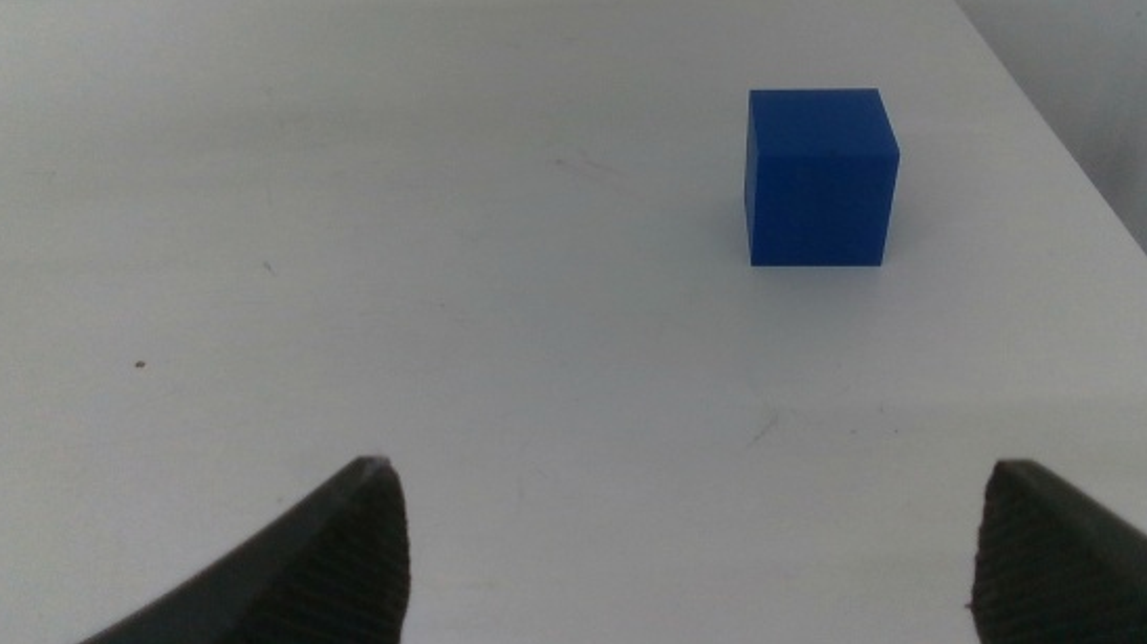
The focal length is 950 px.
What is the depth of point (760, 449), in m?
0.298
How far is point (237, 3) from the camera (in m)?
0.580
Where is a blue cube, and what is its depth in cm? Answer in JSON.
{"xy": [818, 175], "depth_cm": 34.5}
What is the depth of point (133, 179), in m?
0.426
